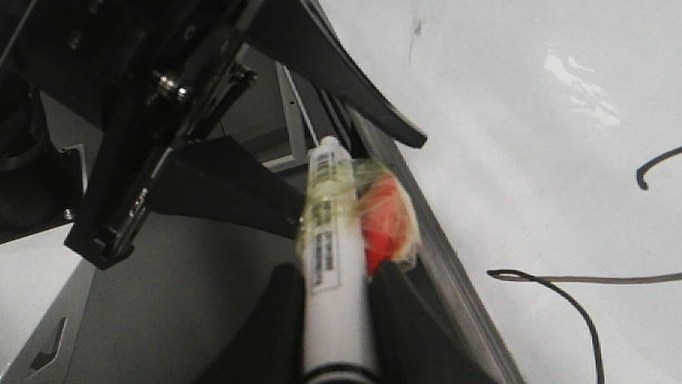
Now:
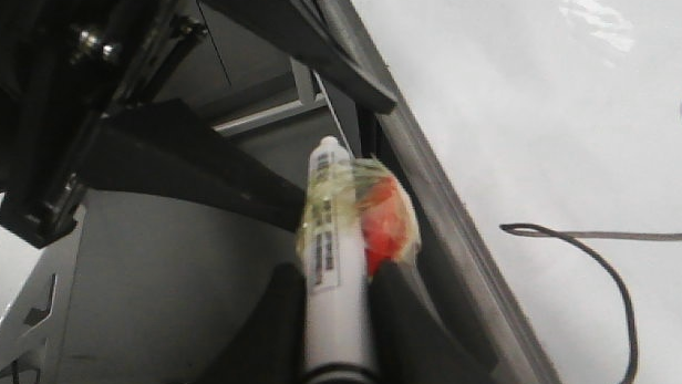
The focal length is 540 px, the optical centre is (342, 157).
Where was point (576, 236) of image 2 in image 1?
[552, 280]
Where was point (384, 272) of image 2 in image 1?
on the gripper
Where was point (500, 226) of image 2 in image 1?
[487, 272]
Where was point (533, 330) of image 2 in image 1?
[516, 364]
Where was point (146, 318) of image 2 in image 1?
[129, 373]
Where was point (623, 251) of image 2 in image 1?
[591, 293]
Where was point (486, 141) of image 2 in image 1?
[475, 197]
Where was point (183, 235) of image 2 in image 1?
[171, 288]
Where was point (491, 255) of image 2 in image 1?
[479, 297]
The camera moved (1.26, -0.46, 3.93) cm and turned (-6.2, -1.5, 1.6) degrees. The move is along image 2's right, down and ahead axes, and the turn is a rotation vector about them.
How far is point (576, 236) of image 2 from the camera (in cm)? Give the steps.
In image 1: (552, 280)
Lens distortion: small
Corrected for the turn = (552, 280) rotated by (6.2, 1.5, -1.6) degrees = (567, 215)
Shift in y = 215 − 236 = -21 px
Pixels from centre = 215 − 157 = 58 px
Depth = (focal length × move down − pixels from centre × move ahead) ÷ shift = (540 × (-0.46) − 58 × 3.93) ÷ (-21) = (-248.4 − 227.94) ÷ (-21) = -476.34 ÷ (-21) = 22.7 cm
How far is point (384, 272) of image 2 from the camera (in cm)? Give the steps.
In image 1: it moves with the camera, so can't triangulate
Depth by eye ≈ 10.7 cm
